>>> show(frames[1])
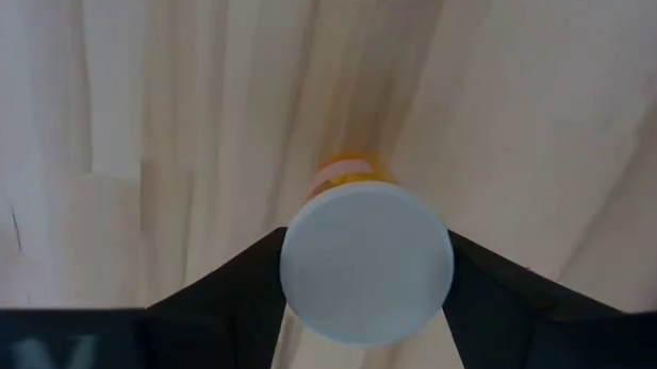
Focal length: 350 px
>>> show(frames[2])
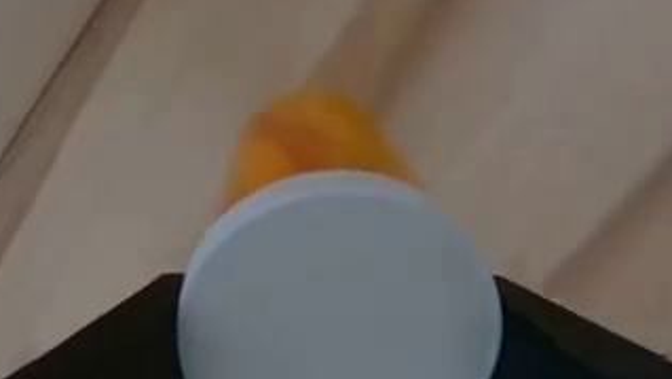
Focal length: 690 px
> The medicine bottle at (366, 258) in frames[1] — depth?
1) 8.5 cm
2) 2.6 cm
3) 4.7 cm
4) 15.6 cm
1)
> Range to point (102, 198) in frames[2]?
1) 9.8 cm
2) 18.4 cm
2)
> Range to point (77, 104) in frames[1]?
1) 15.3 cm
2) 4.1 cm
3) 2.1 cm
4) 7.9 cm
1)
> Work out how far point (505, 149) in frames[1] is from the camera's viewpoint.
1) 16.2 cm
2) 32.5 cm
1)
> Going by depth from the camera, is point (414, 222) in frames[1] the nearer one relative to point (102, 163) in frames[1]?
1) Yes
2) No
1)
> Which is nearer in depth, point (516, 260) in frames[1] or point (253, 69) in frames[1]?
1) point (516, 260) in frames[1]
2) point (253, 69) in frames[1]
2)
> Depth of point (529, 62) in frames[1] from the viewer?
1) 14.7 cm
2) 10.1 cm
1)
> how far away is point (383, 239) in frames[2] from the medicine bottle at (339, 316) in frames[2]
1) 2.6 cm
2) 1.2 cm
2)
